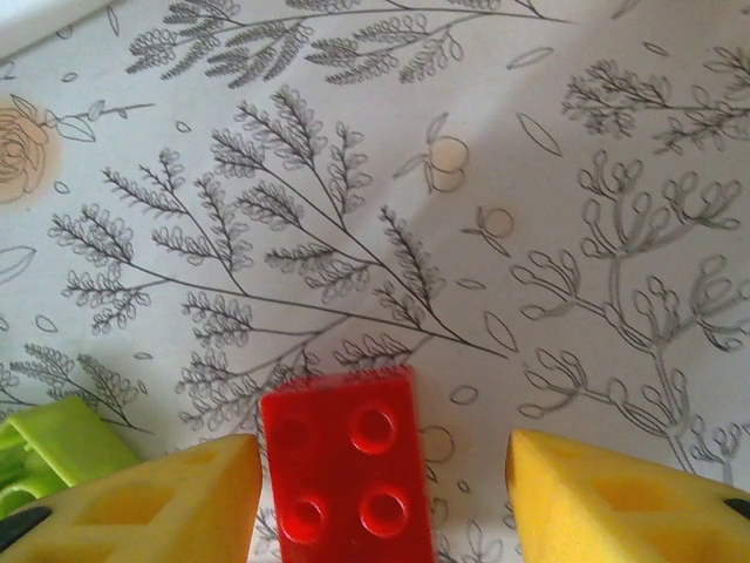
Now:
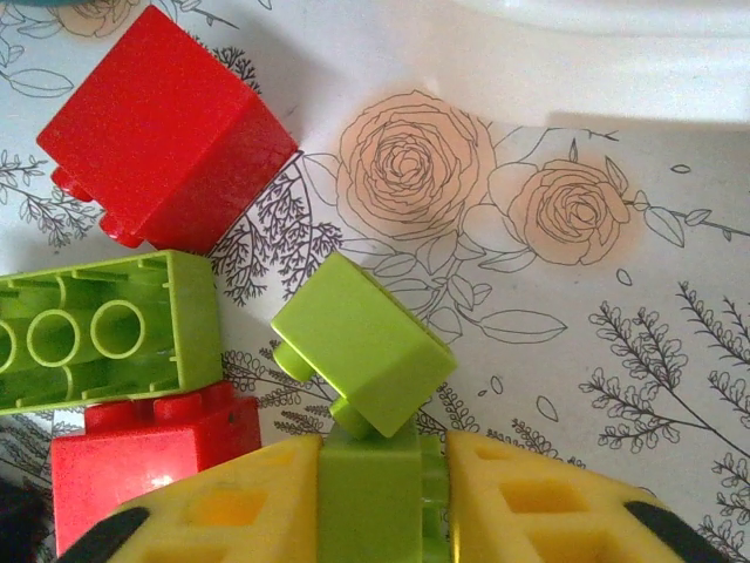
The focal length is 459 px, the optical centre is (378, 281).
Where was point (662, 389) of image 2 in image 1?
[123, 265]
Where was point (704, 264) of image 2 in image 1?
[115, 146]
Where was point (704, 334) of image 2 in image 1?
[137, 204]
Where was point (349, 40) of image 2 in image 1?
out of view
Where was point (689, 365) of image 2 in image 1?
[135, 235]
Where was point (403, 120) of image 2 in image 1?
out of view
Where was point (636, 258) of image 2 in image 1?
[65, 167]
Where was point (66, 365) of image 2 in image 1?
out of view
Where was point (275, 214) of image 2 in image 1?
out of view
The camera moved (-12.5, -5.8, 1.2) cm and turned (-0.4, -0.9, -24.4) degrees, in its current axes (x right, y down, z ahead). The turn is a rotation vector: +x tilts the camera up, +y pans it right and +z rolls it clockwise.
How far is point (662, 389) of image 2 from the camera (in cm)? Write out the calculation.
Same point in image 1: (123, 265)
Lens distortion: small
With the camera's turn undone = (123, 265) rotated by (0.4, 0.9, 24.4) degrees = (162, 160)
Shift in x = 162 − 662 = -500 px
Pixels from centre = 162 − 378 = -216 px
Depth = (focal length × move right − pixels from centre × move ahead) ÷ shift = (459 × (-12.5) − (-216) × 1.2) ÷ (-500) = (-5737.5 − (-259.2)) ÷ (-500) = -5478.3 ÷ (-500) = 11.0 cm
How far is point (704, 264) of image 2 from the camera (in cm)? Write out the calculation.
Same point in image 1: (115, 146)
Lens distortion: small
With the camera's turn undone = (115, 146) rotated by (0.4, 0.9, 24.4) degrees = (203, 49)
Shift in x = 203 − 704 = -501 px
Pixels from centre = 203 − 378 = -175 px
Depth = (focal length × move right − pixels from centre × move ahead) ÷ shift = (459 × (-12.5) − (-175) × 1.2) ÷ (-501) = (-5737.5 − (-210)) ÷ (-501) = -5527.5 ÷ (-501) = 11.0 cm
